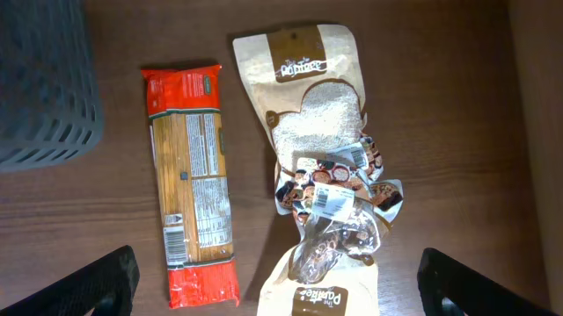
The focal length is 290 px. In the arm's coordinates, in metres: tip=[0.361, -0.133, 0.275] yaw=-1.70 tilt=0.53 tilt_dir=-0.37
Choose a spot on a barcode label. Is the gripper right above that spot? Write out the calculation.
Barcode label: at (174, 244)
Spot straight below the gripper: (249, 200)
Error right in the image ≈ -0.086 m
Error up in the image ≈ -0.049 m
Image right, in the arm's axes = (cos(yaw), sin(yaw)) = (cos(-1.70), sin(-1.70)) = (-0.129, -0.992)
Image up, in the arm's axes = (-sin(yaw), cos(yaw)) = (0.992, -0.129)
Move = error right * image right + error up * image up = -0.086 * (-0.129, -0.992) + (-0.049) * (0.992, -0.129) = (-0.038, 0.092) m
Goal = tip + move = (0.361, -0.133) + (-0.038, 0.092) = (0.323, -0.041) m
Length of the move = sqrt((-0.038)^2 + 0.092^2) = 0.100 m
Lined up (within 0.02 m)? 0.100 >= 0.02, so no
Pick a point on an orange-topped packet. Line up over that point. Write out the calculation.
Orange-topped packet: at (182, 91)
Spot straight below the gripper: (249, 200)
Error right in the image ≈ -0.083 m
Error up in the image ≈ 0.131 m
Image right, in the arm's axes = (cos(yaw), sin(yaw)) = (cos(-1.70), sin(-1.70)) = (-0.129, -0.992)
Image up, in the arm's axes = (-sin(yaw), cos(yaw)) = (0.992, -0.129)
Move = error right * image right + error up * image up = -0.083 * (-0.129, -0.992) + 0.131 * (0.992, -0.129) = (0.141, 0.065) m
Goal = tip + move = (0.361, -0.133) + (0.141, 0.065) = (0.502, -0.068) m
Length of the move = sqrt(0.141^2 + 0.065^2) = 0.155 m
Lined up before moving (within 0.02 m)? 0.155 >= 0.02, so no
